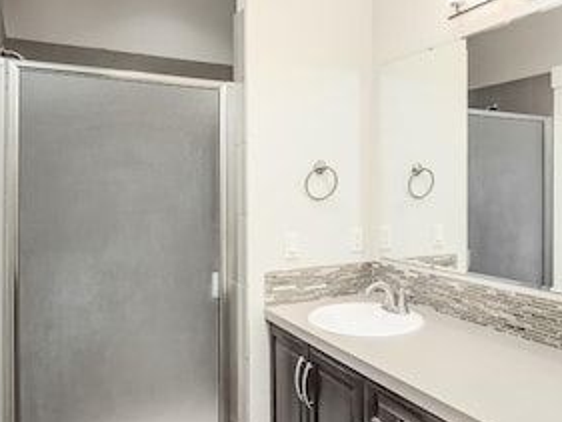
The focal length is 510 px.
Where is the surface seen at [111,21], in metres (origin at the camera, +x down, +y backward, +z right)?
(-1.09, -3.06, -0.92)

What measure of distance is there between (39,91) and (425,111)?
153cm

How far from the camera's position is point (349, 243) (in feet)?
8.01

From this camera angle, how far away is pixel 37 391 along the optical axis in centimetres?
210

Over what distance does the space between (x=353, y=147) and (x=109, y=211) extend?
109cm

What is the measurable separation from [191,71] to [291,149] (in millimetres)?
1295

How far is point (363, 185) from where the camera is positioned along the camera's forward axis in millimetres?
2455

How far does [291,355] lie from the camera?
81.3 inches

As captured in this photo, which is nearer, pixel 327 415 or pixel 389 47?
pixel 327 415

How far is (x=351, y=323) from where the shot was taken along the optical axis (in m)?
2.11

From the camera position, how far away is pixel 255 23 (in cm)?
221

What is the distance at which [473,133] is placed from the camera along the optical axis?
195 cm

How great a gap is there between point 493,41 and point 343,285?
1.28 m

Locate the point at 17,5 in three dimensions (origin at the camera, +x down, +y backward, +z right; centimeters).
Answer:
(-108, -290, -133)

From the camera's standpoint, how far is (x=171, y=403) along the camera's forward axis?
2.30 metres

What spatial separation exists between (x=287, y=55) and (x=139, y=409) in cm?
161

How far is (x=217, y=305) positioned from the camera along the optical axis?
2.34m

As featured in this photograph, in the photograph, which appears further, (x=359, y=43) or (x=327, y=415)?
(x=359, y=43)

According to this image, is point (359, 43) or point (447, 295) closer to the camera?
point (447, 295)

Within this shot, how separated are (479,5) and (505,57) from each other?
224mm

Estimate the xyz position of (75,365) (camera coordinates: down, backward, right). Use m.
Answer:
(0.58, -2.15, -0.75)
